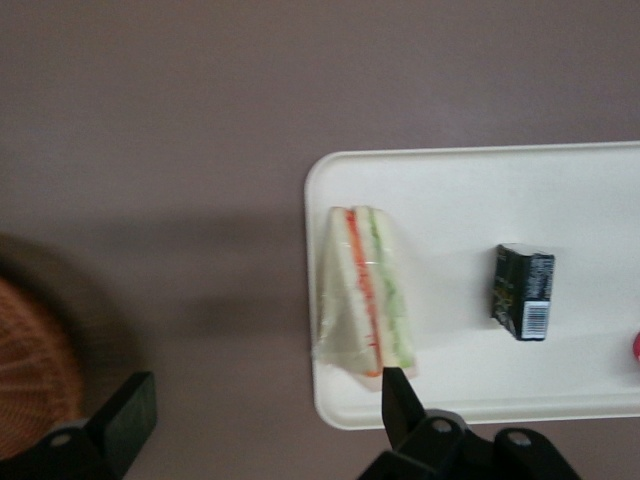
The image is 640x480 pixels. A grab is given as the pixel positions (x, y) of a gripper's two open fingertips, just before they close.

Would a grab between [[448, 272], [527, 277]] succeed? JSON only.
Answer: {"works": false, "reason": "finger_hits_object"}

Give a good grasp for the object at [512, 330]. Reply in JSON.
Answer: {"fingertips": [[503, 335], [539, 242]]}

